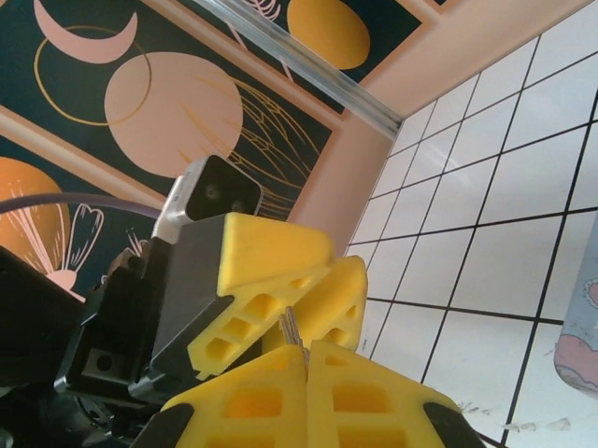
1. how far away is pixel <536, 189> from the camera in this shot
I'd estimate 362mm.
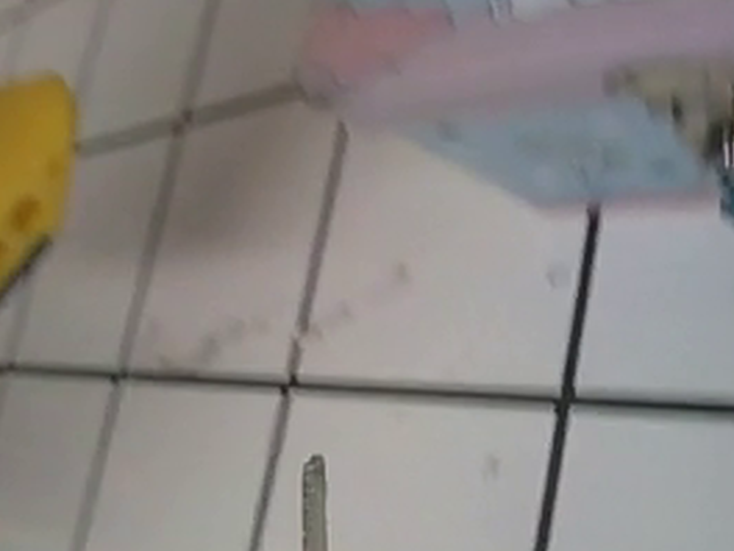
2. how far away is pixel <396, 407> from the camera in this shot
I'd estimate 287mm.
